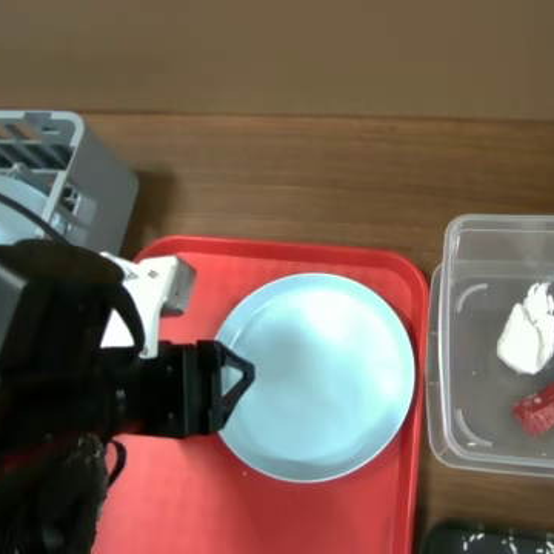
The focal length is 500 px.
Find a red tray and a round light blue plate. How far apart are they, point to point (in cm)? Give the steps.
Red tray: at (193, 505), depth ≈ 42.2 cm
Round light blue plate: at (320, 336), depth ≈ 46.8 cm
Gap across the image ≈ 17.5 cm
Depth gap = 46.8 - 42.2 = 4.6 cm
Distance = √(gap across the image² + depth gap²) = √(17.5² + 4.6²) = 18.1 cm
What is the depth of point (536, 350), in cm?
41.0
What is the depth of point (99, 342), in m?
0.27
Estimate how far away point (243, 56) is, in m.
0.51
